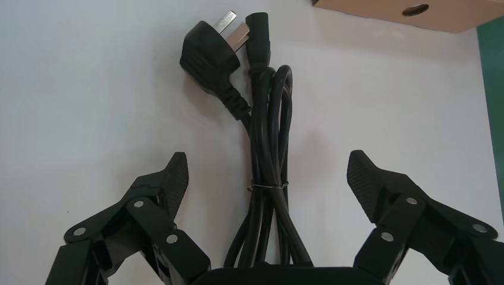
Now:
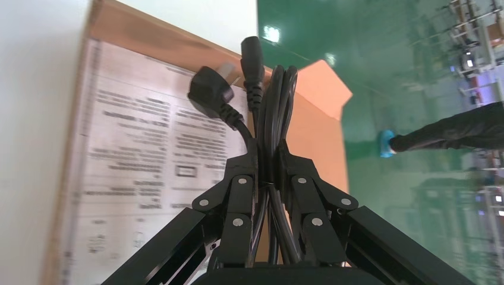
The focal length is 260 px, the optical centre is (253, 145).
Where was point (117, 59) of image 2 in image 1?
out of view
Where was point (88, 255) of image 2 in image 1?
out of view
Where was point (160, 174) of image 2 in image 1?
out of view
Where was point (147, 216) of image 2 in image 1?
out of view
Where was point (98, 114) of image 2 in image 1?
out of view
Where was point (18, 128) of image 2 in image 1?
out of view
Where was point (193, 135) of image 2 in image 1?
out of view
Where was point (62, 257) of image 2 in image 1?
out of view
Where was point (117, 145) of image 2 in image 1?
out of view
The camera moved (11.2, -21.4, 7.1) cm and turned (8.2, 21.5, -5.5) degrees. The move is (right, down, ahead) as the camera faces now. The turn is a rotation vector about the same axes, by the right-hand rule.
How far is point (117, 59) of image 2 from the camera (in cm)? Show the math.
Same point in image 1: out of view, so can't triangulate
Depth by eye ≈ 22.7 cm
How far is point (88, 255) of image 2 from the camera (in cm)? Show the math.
Same point in image 1: out of view, so can't triangulate
Depth by eye ≈ 19.2 cm
